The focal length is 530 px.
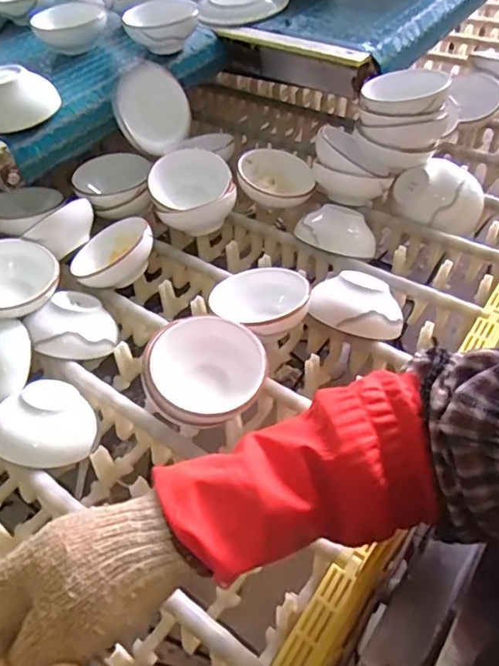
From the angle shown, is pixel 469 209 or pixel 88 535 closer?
pixel 88 535

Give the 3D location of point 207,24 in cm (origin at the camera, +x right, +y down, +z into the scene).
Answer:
(-6.6, -48.8, 80.8)

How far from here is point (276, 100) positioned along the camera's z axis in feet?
3.159

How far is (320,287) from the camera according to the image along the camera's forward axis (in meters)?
0.592

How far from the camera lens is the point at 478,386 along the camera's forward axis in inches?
12.28

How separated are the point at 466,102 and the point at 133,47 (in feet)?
1.769

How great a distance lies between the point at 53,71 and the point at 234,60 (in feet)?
0.906

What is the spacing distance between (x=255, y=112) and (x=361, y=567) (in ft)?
2.651

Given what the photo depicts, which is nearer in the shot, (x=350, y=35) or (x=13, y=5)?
(x=350, y=35)

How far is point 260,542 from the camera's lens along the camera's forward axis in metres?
0.332

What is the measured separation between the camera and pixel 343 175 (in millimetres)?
677

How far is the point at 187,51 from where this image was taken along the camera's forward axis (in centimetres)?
77.5

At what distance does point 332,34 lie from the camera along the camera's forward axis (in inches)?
28.94

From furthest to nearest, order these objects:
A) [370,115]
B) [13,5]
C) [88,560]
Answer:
[13,5], [370,115], [88,560]

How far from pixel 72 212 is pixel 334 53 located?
0.411 meters

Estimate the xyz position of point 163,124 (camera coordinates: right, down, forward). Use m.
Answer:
(-0.125, -0.304, 0.756)

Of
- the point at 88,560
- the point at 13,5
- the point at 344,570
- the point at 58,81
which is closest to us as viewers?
the point at 88,560

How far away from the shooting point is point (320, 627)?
0.407 m

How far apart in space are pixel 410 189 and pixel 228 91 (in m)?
0.491

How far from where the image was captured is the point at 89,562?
12.52 inches

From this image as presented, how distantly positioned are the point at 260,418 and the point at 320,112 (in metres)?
0.595

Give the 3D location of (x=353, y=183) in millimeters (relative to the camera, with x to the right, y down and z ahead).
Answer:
(136, -195, 683)

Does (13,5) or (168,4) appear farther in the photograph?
(13,5)
